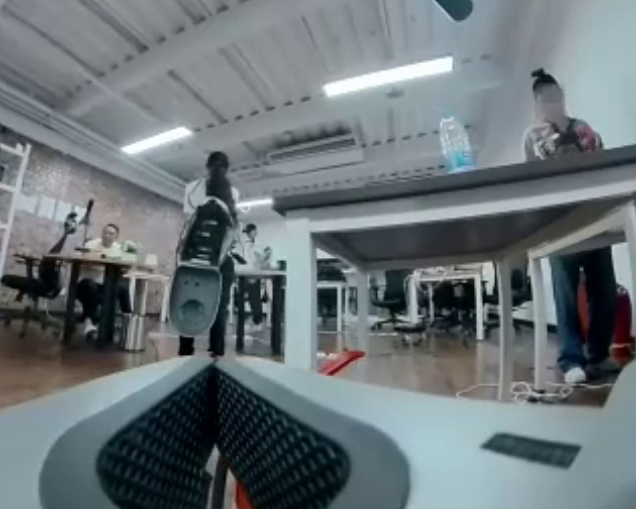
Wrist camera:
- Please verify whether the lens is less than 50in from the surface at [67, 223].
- nope
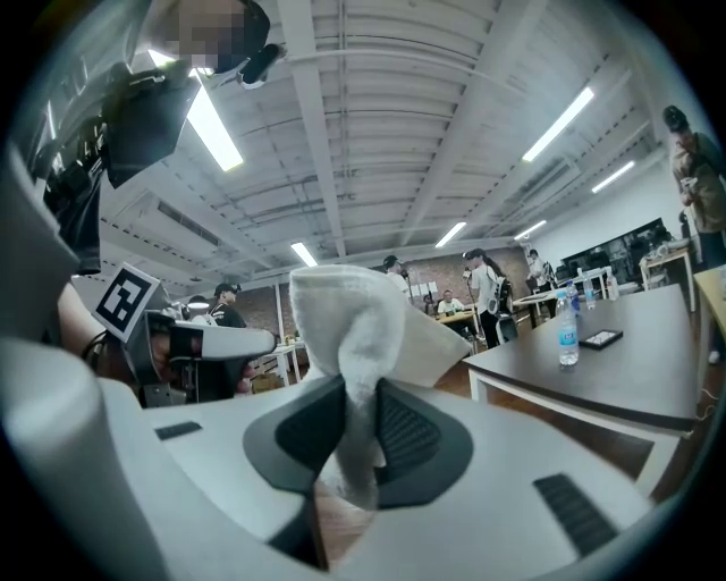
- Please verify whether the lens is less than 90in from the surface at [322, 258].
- nope
